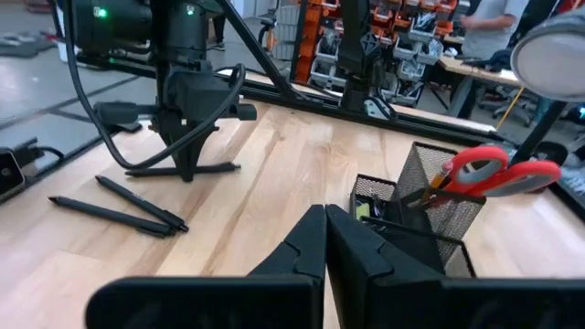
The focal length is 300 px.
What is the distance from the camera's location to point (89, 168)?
36.0 centimetres

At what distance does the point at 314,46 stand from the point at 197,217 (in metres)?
2.16

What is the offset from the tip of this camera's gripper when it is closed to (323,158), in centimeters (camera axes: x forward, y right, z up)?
(36.9, 3.7, 3.1)

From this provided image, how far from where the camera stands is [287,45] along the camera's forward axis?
2496 mm

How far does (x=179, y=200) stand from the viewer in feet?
1.12

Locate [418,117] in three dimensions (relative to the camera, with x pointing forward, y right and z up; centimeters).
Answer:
(67.4, 28.4, 11.1)

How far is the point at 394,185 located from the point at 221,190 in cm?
21.7

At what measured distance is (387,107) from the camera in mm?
633

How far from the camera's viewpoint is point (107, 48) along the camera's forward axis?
290 mm

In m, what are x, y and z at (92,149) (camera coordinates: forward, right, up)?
(0.393, -0.270, 0.022)

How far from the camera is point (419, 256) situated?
29.7 cm

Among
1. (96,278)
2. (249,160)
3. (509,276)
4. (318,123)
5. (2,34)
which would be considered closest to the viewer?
(96,278)

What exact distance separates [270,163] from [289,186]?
0.06 metres

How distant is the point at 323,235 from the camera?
78 mm

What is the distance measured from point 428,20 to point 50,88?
2.79 meters

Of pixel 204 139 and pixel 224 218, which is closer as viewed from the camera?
pixel 224 218

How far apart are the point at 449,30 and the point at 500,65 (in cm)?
59.5

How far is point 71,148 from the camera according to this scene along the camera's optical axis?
0.38 meters

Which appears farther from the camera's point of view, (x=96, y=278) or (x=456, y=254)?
(x=456, y=254)

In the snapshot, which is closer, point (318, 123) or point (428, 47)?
point (318, 123)

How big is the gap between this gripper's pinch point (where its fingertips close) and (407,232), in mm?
211

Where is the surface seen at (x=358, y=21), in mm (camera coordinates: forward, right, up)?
(508, 112, 250)

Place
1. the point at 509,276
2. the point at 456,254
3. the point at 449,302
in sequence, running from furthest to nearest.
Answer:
the point at 509,276 > the point at 456,254 > the point at 449,302

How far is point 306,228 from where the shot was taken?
0.271 feet

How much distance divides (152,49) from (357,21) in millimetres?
344

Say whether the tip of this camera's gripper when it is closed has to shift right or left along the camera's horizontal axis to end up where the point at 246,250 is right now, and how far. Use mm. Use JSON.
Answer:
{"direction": "left", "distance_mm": 58}

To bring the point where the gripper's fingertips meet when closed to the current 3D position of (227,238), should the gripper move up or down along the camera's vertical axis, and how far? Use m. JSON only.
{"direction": "down", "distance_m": 0.057}
